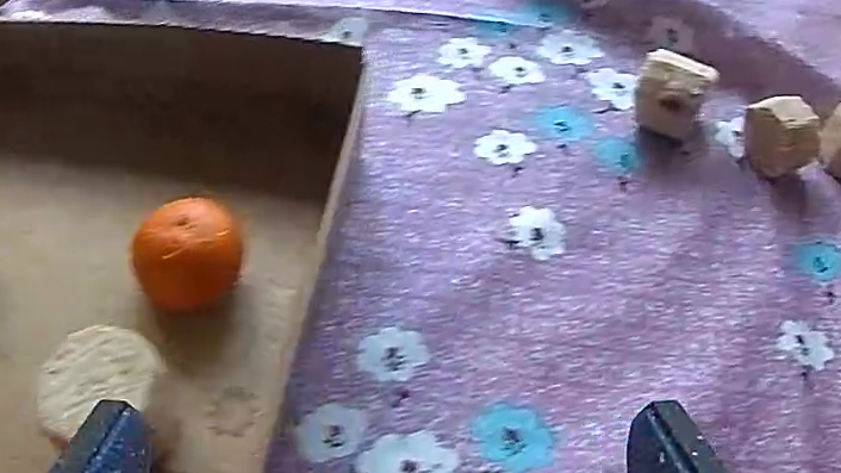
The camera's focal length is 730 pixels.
1. Is the width of the small orange near (189, 249) above 2 cm?
(A) No (B) Yes
B
